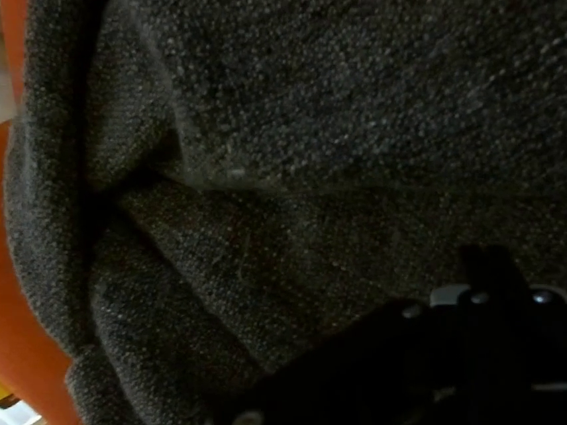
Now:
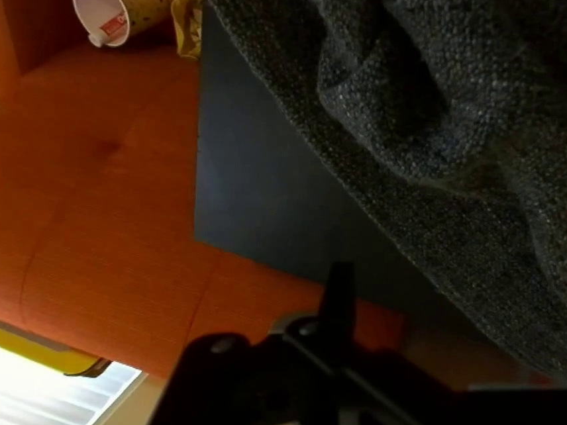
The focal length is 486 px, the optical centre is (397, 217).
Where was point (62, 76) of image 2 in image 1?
hidden
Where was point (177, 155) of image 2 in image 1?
hidden
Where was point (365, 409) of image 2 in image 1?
on the gripper
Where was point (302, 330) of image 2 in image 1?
on the gripper
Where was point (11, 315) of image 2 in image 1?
out of view
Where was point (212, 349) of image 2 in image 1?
on the gripper
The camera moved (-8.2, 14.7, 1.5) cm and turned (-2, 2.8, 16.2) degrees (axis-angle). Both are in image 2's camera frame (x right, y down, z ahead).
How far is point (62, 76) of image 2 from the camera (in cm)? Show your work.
In image 1: hidden, so can't triangulate
Estimated depth: about 63.7 cm
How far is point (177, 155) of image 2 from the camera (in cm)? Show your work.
In image 1: hidden, so can't triangulate
Estimated depth: about 57.7 cm
